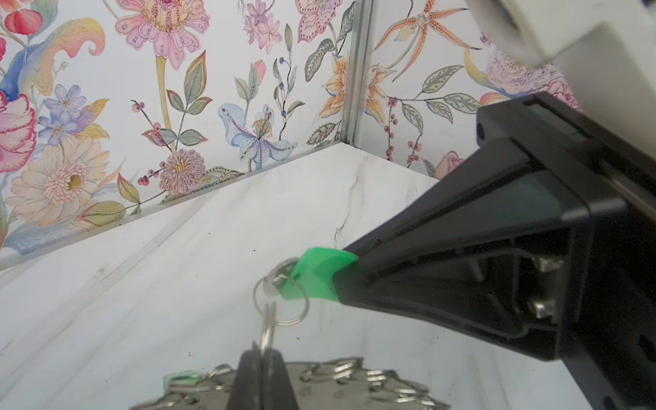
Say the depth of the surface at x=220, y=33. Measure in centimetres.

57.4

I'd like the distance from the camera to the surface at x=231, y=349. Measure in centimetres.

38.2

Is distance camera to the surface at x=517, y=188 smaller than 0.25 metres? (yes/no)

Yes.

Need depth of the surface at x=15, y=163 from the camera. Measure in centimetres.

41.0

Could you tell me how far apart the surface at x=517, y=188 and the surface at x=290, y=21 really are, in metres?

0.656

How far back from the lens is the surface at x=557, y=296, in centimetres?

13.8

